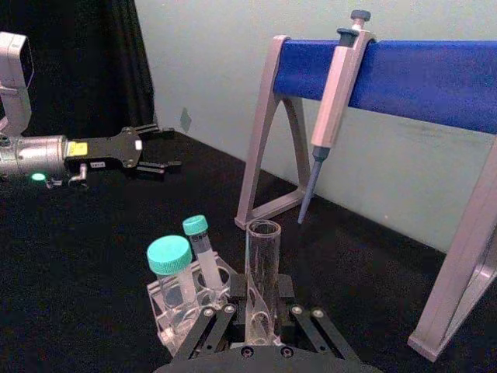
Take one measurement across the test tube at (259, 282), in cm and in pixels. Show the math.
Physical size ≈ 1.5 cm
Edges: (246, 282), (278, 282)
Apparent size = 278 − 246 = 32 px
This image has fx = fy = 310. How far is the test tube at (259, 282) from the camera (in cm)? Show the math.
Distance from the camera = focal length × physical size ÷ apparent size = 310 × 1.5 ÷ 32 = 14.5 cm
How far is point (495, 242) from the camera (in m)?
0.336
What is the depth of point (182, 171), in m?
0.695
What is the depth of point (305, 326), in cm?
12.6
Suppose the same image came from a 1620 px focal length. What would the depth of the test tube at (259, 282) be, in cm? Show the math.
Distance from the camera = focal length × physical size ÷ apparent size = 1620 × 1.5 ÷ 32 = 75.9 cm
